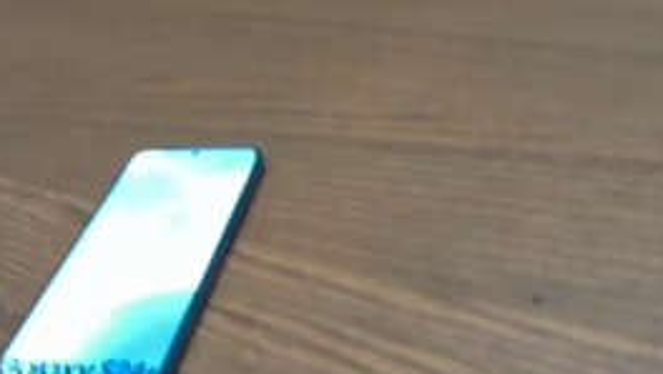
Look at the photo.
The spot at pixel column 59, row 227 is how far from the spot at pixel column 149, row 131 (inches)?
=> 3.3 in
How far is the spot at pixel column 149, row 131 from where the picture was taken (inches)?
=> 19.1 in
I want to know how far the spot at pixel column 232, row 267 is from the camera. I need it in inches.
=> 15.0 in
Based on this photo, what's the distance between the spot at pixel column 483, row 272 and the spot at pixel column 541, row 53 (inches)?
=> 7.3 in
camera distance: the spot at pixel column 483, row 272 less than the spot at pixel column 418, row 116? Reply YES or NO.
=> YES
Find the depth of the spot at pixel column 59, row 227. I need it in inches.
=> 16.8 in
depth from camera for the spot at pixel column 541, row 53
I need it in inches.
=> 19.0 in
